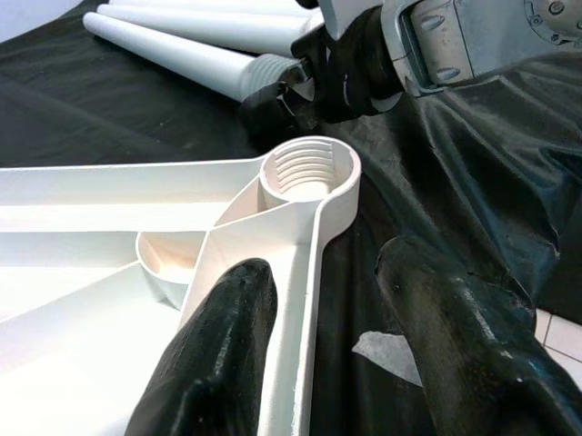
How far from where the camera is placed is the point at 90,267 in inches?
8.56

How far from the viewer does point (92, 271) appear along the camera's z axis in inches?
8.48

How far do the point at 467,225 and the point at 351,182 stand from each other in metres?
0.073

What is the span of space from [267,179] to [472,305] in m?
0.157

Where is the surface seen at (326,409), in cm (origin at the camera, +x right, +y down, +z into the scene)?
(1.2, 7.7, 15.1)

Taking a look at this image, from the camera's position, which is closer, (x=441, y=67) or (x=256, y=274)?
(x=256, y=274)

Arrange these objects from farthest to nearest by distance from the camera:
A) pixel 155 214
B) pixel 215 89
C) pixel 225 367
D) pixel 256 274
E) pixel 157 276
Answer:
pixel 215 89, pixel 155 214, pixel 157 276, pixel 256 274, pixel 225 367

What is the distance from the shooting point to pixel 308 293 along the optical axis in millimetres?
142

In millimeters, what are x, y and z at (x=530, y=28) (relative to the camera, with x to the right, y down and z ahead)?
(102, -84, 160)

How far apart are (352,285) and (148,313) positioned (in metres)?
0.103

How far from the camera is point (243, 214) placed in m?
0.199

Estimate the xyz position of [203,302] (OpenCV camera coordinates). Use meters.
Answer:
(-0.020, 0.017, 0.078)

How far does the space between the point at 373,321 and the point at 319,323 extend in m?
0.025

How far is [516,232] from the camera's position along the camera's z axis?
0.660 feet

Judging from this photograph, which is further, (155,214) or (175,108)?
(175,108)

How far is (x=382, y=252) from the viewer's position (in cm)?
10.1

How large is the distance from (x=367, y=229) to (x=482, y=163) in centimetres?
9.0

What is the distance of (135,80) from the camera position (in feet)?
1.262

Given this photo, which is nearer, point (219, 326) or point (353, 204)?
point (219, 326)

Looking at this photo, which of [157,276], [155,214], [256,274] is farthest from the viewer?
[155,214]

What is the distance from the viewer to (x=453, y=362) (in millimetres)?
65

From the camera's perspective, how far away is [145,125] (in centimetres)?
32.2

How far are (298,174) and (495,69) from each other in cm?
11.5
